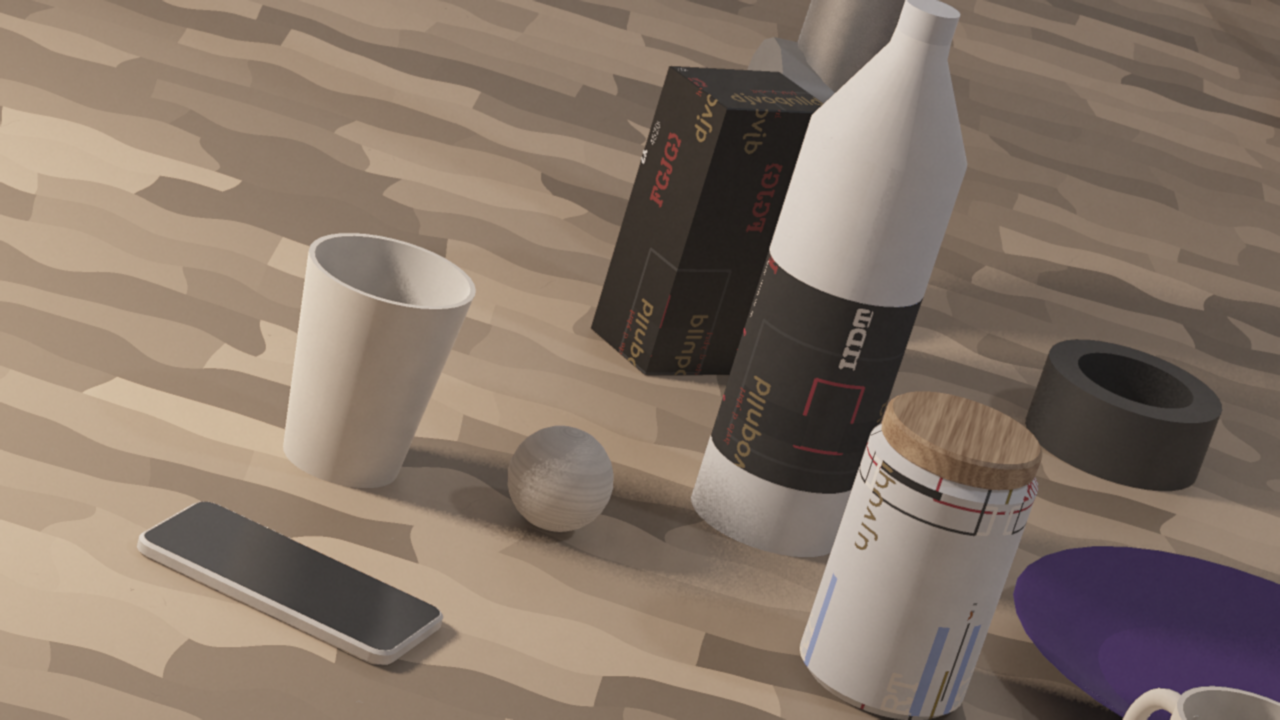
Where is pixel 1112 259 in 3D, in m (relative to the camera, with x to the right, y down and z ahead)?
(0.343, -0.073, 2.627)

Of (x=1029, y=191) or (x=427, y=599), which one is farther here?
(x=1029, y=191)

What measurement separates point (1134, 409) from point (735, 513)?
34.0 cm

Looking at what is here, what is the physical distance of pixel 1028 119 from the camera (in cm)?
288.9

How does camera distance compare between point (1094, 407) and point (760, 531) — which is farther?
point (1094, 407)

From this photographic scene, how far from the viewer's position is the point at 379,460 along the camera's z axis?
6.301 feet

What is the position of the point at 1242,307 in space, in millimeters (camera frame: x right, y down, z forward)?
(434, -38, 2610)

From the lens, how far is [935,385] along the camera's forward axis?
2298 mm

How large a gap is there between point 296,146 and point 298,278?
0.735 feet

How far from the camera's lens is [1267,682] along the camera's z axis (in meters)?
2.014

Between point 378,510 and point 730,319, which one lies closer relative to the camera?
point 378,510

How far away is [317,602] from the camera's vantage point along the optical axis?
69.87 inches

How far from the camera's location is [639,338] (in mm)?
2182

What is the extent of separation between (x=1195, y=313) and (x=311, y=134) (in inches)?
25.41

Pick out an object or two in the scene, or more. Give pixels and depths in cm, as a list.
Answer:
- ball (560, 478): 191.0 cm

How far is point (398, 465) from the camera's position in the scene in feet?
6.358

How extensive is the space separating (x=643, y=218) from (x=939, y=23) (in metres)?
0.323

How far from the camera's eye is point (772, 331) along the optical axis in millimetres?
1963
